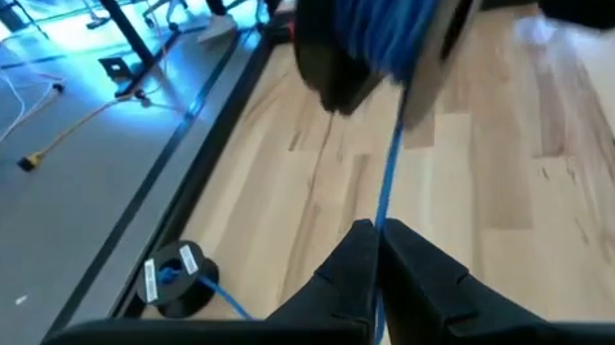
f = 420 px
the spot at (409,191) range from camera (inches) = 16.4
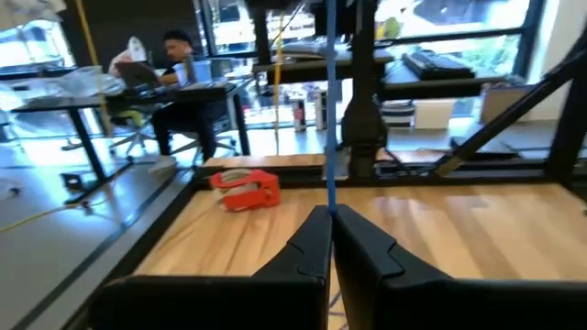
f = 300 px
the spot at (249,166) range from camera (inches) = 29.4
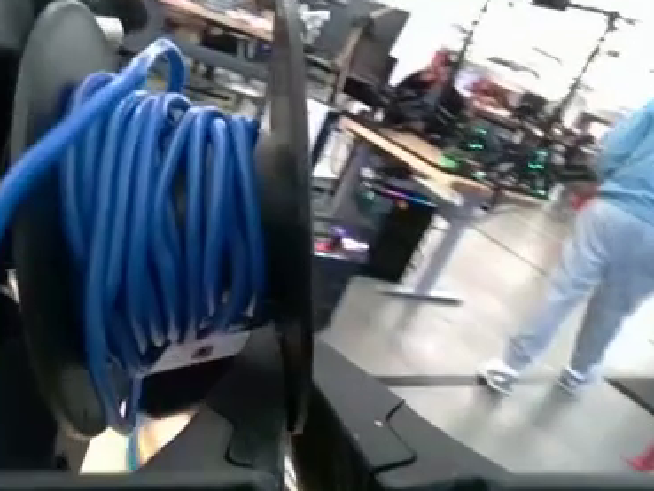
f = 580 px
the spot at (426,169) range from camera (inches) = 123.9
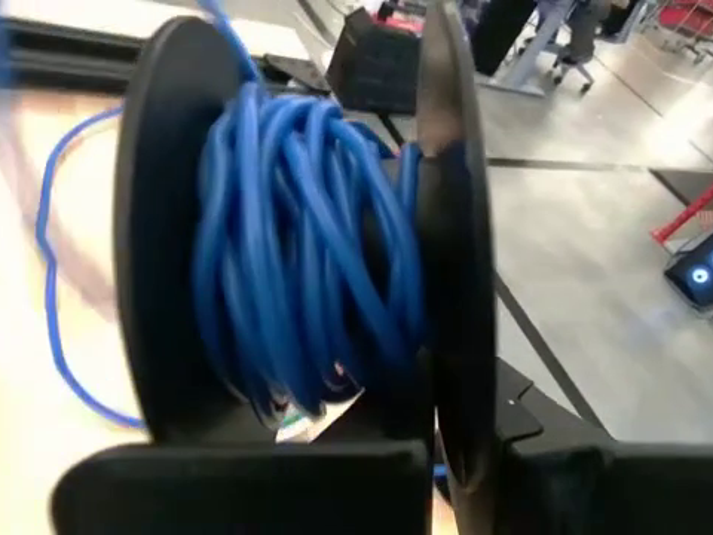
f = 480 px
the spot at (207,192) range from camera (inches) = 3.1
